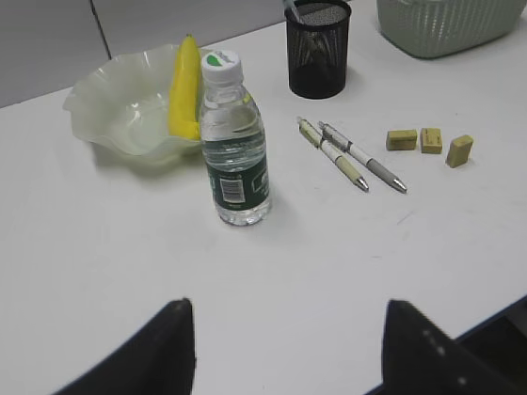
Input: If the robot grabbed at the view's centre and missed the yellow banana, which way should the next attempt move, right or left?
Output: left
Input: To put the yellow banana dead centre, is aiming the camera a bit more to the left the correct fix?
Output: yes
